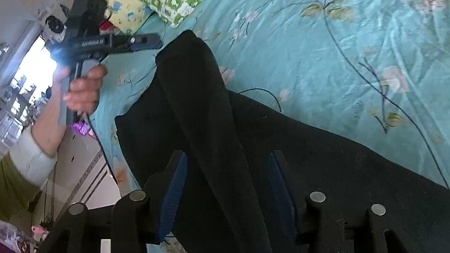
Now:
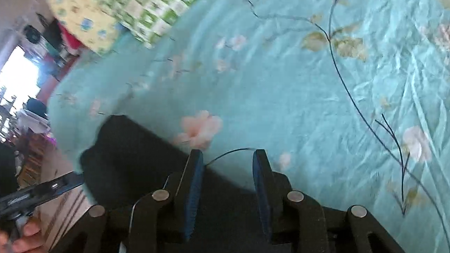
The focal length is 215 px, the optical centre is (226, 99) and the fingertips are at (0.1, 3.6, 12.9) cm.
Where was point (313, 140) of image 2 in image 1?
[307, 78]
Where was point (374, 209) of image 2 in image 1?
[359, 129]
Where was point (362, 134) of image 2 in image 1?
[347, 72]
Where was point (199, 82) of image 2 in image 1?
[217, 47]
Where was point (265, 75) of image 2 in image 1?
[271, 37]
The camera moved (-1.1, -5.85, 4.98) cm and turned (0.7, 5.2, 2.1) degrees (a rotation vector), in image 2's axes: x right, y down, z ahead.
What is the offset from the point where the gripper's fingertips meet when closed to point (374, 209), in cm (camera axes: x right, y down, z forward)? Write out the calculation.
In image 1: (359, 129)
Lens distortion: too large to triangulate
Depth ≈ 11.4 cm
Right of the camera ≈ 10.9 cm
Down from the camera ≈ 8.1 cm
From the fingertips = (right, down, depth) - fingertips = (10.9, 8.1, 11.4) - (0.1, 3.6, 12.9) = (10.8, 4.5, -1.5) cm
Between the fingers? no
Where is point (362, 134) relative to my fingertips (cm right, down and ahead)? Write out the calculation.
In image 1: (347, 72)
Lens distortion: too large to triangulate
Depth ≈ 15.3 cm
Right of the camera ≈ 11.4 cm
Down from the camera ≈ 2.9 cm
From the fingertips = (right, down, depth) - fingertips = (11.4, 2.9, 15.3) - (0.1, 3.6, 12.9) = (11.3, -0.7, 2.4) cm
Between the fingers? no
